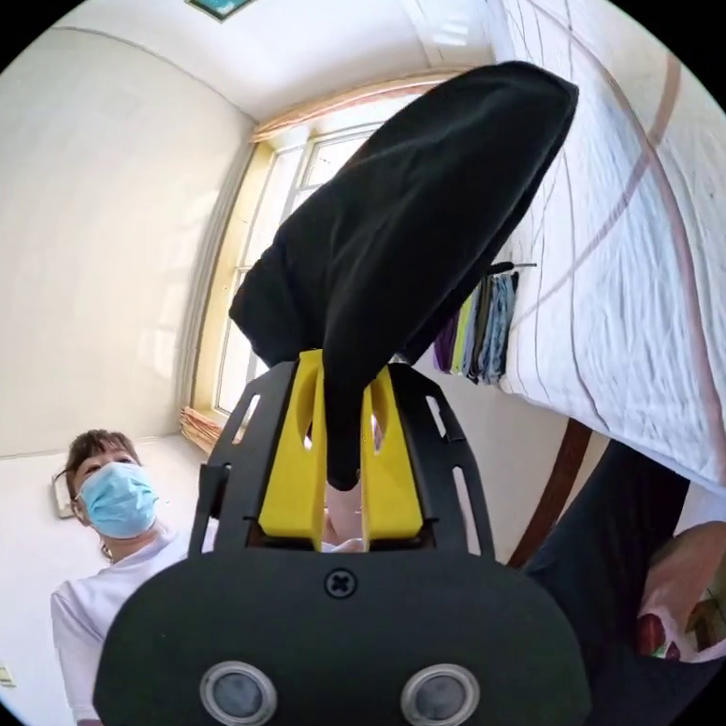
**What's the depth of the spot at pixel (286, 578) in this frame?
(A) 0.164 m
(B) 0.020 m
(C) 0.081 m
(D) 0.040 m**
D

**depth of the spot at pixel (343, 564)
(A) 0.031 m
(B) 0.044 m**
B

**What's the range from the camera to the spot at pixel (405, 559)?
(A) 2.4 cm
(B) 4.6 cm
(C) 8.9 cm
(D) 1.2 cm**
B

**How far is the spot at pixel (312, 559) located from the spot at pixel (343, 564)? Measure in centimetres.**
0.7 cm

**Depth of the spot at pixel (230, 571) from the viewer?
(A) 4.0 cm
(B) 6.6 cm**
A

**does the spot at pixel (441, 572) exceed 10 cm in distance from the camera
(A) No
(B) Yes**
A

